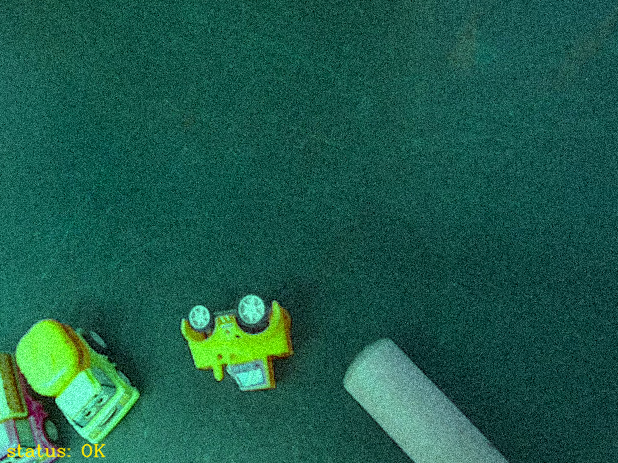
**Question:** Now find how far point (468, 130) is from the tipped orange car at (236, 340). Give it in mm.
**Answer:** 136

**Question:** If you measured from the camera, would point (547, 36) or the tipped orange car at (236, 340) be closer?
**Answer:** tipped orange car at (236, 340)

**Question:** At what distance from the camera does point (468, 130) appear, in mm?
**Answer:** 277

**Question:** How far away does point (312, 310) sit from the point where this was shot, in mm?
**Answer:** 261

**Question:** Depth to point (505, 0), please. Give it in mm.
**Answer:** 294

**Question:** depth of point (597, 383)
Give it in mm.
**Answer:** 241

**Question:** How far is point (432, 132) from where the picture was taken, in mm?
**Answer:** 279

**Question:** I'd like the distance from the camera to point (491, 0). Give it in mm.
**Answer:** 295

